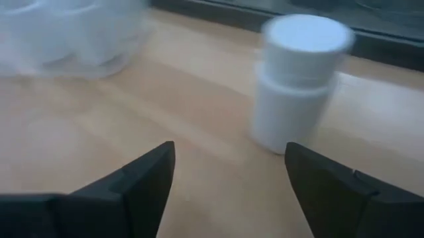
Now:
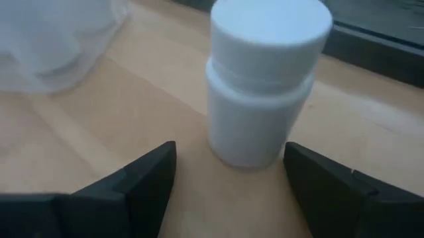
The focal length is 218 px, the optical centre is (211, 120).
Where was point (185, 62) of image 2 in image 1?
[197, 54]
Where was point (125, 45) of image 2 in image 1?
[151, 46]
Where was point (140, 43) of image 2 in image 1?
[161, 44]
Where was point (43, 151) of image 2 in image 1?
[104, 109]
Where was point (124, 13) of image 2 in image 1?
[147, 26]
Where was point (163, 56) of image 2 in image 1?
[180, 52]
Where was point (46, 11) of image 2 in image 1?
[104, 20]
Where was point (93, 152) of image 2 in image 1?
[139, 108]
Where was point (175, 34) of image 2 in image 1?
[187, 38]
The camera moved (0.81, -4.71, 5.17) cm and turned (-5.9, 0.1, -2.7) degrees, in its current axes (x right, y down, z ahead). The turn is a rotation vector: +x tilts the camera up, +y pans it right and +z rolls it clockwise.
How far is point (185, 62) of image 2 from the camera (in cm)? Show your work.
Match in image 1: (197, 54)
Lens distortion: small
With the camera's turn undone = (197, 54) rotated by (5.9, -0.1, 2.7) degrees = (200, 28)
Disparity in y = 28 - 62 = -34 px
Pixels from centre = 28 - 120 = -92 px
Depth = (focal length * move down - pixels from centre * move ahead) / disparity = (218 * (-4.71) - (-92) * 5.17) / (-34) = (-1026.78 - (-475.64)) / (-34) = -551.14 / (-34) = 16.2 cm
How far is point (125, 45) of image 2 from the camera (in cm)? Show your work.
Match in image 1: (151, 46)
Lens distortion: small
With the camera's turn undone = (151, 46) rotated by (5.9, -0.1, 2.7) degrees = (152, 17)
Disparity in y = 17 - 45 = -28 px
Pixels from centre = 17 - 120 = -103 px
Depth = (focal length * move down - pixels from centre * move ahead) / disparity = (218 * (-4.71) - (-103) * 5.17) / (-28) = (-1026.78 - (-532.51)) / (-28) = -494.27 / (-28) = 17.7 cm
